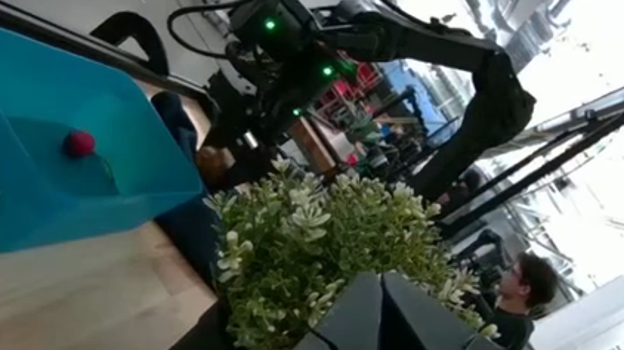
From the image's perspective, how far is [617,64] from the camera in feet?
10.820

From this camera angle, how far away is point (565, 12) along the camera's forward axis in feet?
11.989

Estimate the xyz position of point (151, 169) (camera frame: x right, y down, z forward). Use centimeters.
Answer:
(-14.2, -0.4, 43.8)

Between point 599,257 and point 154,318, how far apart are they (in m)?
4.155

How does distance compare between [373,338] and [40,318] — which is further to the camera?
[40,318]

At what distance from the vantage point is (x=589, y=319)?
3531mm

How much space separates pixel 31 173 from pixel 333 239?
0.158m

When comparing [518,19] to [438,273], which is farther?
[518,19]

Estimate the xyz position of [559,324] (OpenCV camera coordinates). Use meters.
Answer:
(1.974, 1.187, 3.597)

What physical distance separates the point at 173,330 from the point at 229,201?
16.0 cm

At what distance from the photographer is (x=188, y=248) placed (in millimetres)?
472

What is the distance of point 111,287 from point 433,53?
0.463 meters

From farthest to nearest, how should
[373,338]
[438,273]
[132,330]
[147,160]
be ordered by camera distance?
[147,160]
[132,330]
[438,273]
[373,338]

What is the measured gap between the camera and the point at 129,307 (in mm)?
352

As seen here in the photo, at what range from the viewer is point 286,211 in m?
0.267

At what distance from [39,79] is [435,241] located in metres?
0.310

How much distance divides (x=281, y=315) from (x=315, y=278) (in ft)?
0.099

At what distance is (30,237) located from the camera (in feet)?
0.941

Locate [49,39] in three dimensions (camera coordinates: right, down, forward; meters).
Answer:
(-0.260, -0.134, 0.504)

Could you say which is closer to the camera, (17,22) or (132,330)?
(132,330)

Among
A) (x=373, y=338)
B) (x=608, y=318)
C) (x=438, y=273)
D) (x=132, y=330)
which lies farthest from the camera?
(x=608, y=318)

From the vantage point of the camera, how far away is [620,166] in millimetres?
3637

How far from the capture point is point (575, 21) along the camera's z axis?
3.588 meters
